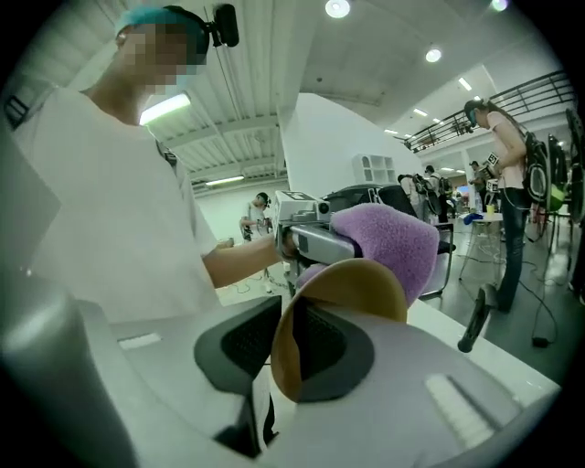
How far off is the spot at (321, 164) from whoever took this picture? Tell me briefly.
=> Measured from the camera, the spot at (321, 164) is 262.4 centimeters away.
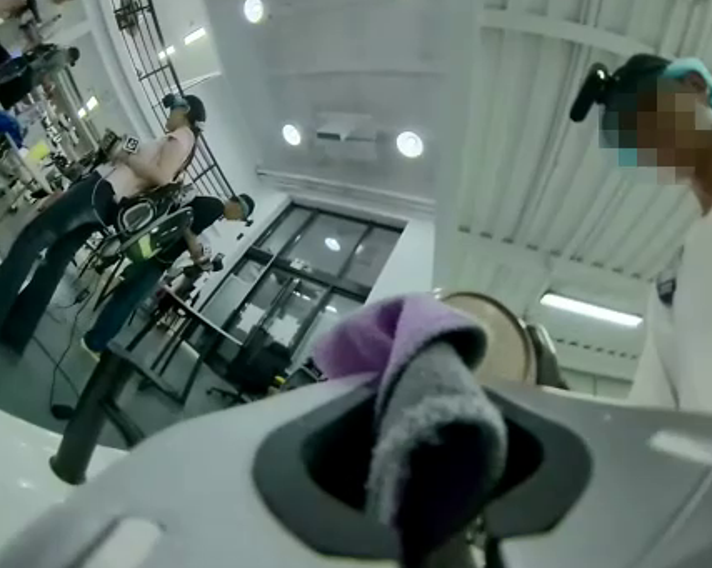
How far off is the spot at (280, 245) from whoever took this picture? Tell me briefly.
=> Measured from the camera, the spot at (280, 245) is 625.8 centimeters away.
